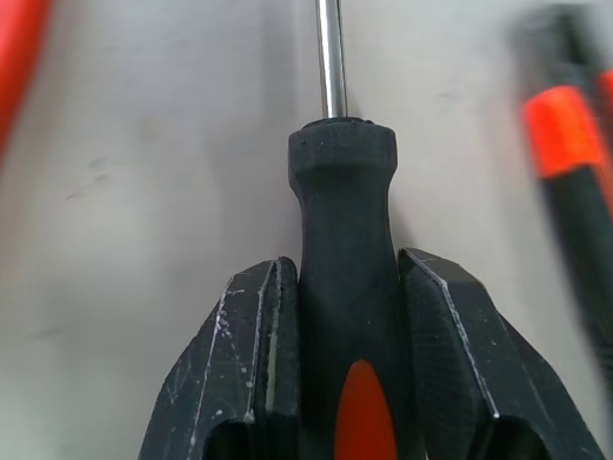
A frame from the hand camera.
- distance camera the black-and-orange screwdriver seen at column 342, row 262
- ~8.5 centimetres
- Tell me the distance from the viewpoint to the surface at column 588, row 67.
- ~11.4 centimetres
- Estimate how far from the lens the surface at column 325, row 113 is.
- ~10.7 centimetres
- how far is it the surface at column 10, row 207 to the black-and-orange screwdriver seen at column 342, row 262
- ~7.2 centimetres
